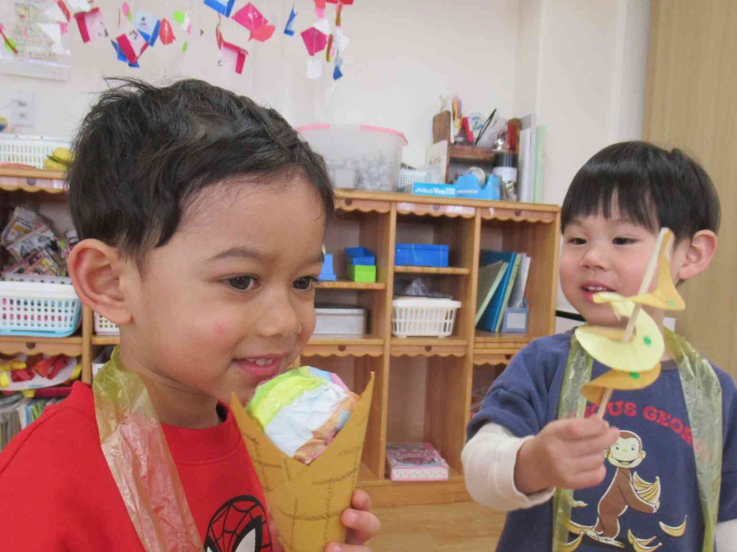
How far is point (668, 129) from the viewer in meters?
2.52

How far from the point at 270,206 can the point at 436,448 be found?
96.1 inches

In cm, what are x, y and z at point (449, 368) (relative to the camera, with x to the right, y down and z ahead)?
(36, 41, 279)

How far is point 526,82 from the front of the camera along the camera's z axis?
9.73ft

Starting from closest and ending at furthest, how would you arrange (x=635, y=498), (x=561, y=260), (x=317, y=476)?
1. (x=317, y=476)
2. (x=635, y=498)
3. (x=561, y=260)

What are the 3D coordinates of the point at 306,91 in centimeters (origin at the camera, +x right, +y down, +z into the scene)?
(-26, -79, 282)

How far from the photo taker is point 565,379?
912 millimetres

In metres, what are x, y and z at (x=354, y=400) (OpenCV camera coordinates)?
(-0.01, 0.13, 0.68)

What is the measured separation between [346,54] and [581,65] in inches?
41.1

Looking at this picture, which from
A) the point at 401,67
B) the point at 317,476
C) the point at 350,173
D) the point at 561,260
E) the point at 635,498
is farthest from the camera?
the point at 401,67

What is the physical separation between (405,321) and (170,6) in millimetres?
1592

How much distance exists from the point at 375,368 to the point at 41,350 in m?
1.23

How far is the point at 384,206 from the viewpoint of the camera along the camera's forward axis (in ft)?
8.16

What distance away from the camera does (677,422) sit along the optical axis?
89cm

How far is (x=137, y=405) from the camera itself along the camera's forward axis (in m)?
0.66

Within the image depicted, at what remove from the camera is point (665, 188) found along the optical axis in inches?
37.1

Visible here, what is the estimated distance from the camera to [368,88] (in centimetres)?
292

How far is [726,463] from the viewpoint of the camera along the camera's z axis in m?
0.90

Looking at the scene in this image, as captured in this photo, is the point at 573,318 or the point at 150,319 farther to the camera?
the point at 573,318

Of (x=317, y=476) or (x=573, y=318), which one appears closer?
(x=317, y=476)

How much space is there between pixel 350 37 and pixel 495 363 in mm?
1558

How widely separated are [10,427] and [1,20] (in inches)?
59.9

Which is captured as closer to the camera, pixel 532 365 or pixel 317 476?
pixel 317 476
